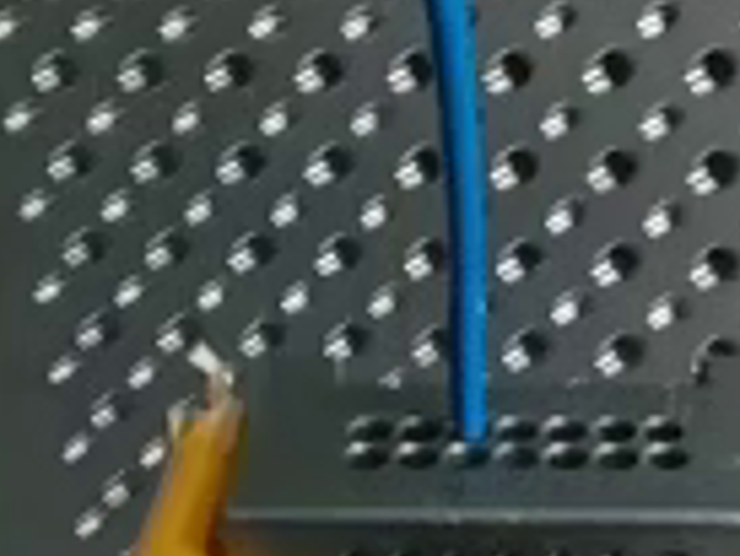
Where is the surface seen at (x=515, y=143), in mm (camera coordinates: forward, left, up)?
(323, -29, 27)

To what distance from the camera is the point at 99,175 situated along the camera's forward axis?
1.172 feet

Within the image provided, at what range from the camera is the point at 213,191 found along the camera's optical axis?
1.148ft

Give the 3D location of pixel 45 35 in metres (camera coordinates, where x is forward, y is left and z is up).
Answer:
(0.348, 0.068, 0.051)

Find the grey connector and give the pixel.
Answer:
[521, 483]

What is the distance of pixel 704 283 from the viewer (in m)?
0.32

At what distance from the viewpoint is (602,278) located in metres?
0.33

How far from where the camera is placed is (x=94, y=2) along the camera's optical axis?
342 mm

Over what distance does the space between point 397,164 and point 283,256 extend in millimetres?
35

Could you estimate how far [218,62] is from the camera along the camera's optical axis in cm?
33.9

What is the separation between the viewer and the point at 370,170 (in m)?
0.34

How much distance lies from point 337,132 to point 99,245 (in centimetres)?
6.8

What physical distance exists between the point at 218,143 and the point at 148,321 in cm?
4.8

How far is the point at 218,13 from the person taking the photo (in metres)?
0.33
